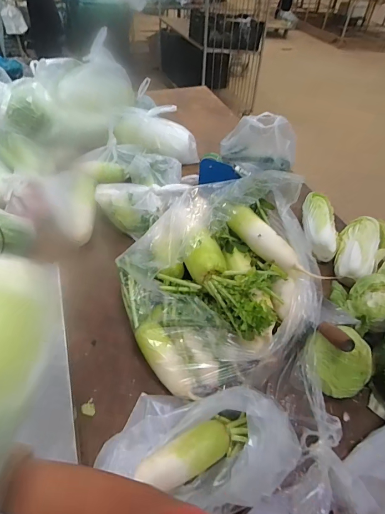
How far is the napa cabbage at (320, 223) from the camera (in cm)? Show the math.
Edges: (312, 191), (326, 262)
Actual size ≈ 23.5 cm
Size in the image = √((326 - 312)² + (262 - 191)²) = 72 px
Focal length ≈ 330 px
Depth = focal length × actual size / size in the image = 330 × 23.5 / 72 = 107.7 cm
